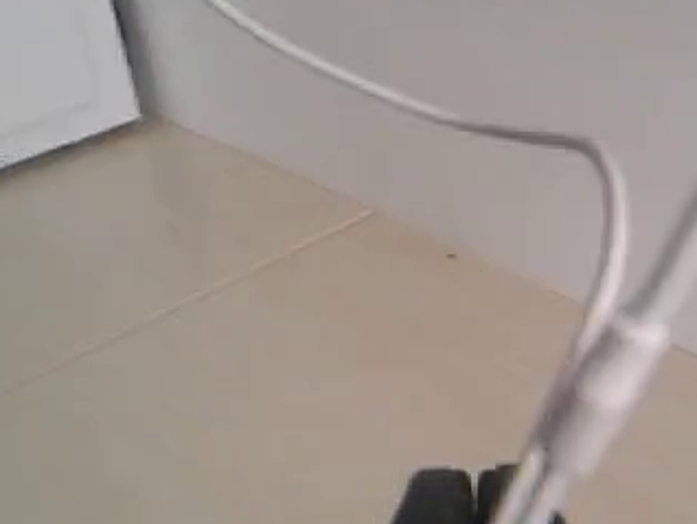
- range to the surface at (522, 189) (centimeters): 79.6
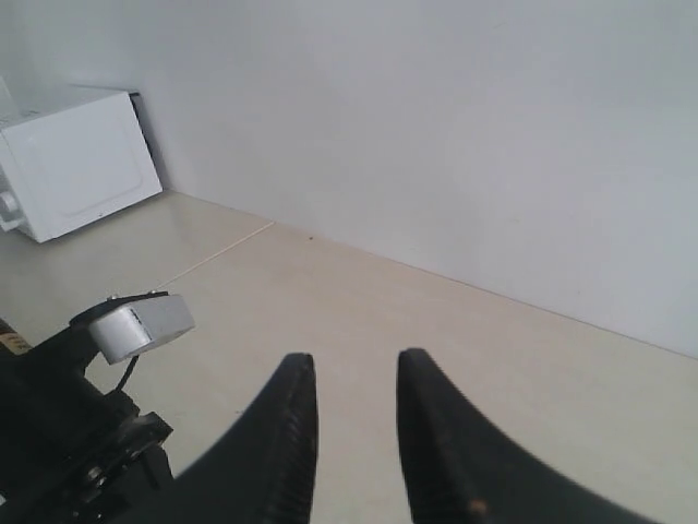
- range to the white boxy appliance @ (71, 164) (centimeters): 116.4
